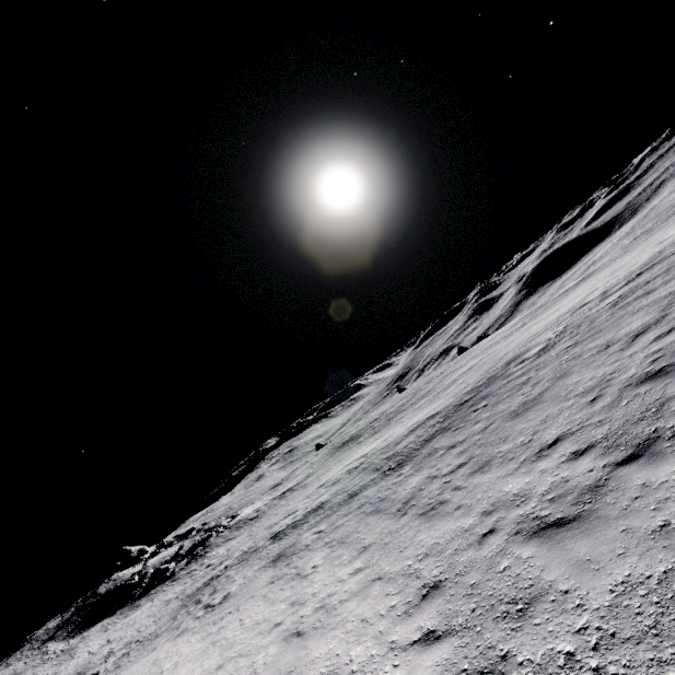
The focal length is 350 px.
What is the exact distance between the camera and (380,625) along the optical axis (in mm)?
5924

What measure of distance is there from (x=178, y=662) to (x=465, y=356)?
105ft

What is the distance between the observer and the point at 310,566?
37.0 feet

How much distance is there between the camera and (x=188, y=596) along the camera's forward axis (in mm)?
21835

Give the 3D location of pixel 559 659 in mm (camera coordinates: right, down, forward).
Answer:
(2256, 3273, 3474)

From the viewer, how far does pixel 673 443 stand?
499 cm

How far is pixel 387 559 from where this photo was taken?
8.10 metres

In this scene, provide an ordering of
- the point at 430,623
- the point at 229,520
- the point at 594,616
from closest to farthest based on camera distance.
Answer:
the point at 594,616 → the point at 430,623 → the point at 229,520

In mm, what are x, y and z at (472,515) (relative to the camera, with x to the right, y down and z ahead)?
(2812, 3738, 7204)

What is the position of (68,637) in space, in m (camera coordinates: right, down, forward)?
(-23.57, 26.39, 30.46)

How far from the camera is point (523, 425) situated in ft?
31.3

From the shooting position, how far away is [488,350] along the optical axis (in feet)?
91.3

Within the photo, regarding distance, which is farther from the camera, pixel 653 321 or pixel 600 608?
pixel 653 321

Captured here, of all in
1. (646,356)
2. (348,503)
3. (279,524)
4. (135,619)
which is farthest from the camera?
(135,619)

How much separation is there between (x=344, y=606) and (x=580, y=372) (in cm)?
861

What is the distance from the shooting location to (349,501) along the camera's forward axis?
15774 mm

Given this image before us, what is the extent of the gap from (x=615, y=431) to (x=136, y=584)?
141 ft

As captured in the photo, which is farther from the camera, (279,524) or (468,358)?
(468,358)

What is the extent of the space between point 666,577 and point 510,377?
40.8 ft

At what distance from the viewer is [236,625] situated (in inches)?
399

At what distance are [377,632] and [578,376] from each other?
8174mm

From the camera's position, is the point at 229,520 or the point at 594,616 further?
the point at 229,520

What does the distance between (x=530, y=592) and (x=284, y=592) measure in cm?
838
